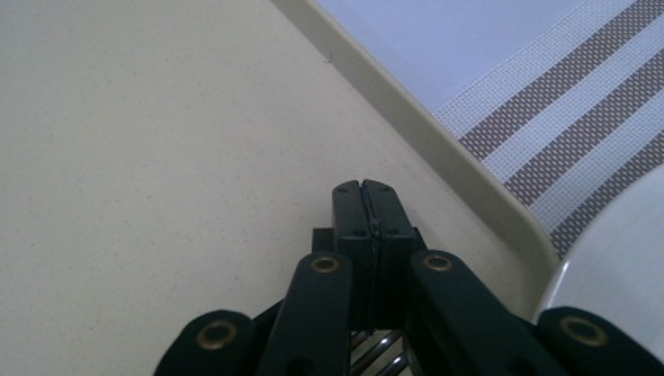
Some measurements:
Find the distance between the point at [544, 185] and the camera.
A) 7.0 centimetres B) 22.7 centimetres C) 12.6 centimetres
Answer:
C
Find the distance between the point at [360, 278] and the camera.
A) 2.2 centimetres B) 7.6 centimetres C) 4.1 centimetres
Answer:
B
Find the distance between the point at [620, 159] and the camera.
A) 127.2 centimetres B) 27.7 centimetres C) 12.9 centimetres D) 59.3 centimetres
Answer:
C
Find the distance between the point at [584, 257] and the camera.
A) 8.3 centimetres B) 5.2 centimetres
Answer:
A
Find the distance between the point at [122, 235] and the camera.
A) 3.3 centimetres B) 5.1 centimetres C) 7.8 centimetres D) 11.8 centimetres
Answer:
D
Find the distance between the point at [130, 47] and the camera.
A) 31.4 centimetres B) 14.5 centimetres
Answer:
B
